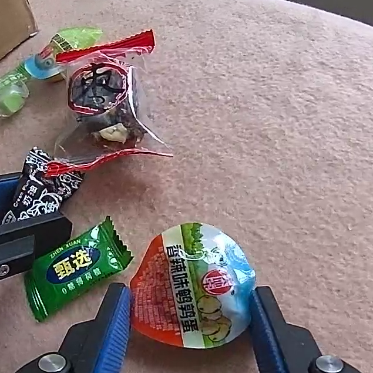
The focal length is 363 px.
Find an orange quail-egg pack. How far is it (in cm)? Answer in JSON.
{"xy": [193, 295], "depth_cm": 11.2}
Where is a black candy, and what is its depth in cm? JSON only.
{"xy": [43, 197], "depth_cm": 14.8}
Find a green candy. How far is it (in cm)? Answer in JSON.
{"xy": [78, 275], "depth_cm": 13.2}
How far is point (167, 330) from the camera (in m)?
0.112
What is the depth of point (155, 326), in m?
0.113
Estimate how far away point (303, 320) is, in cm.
11.9
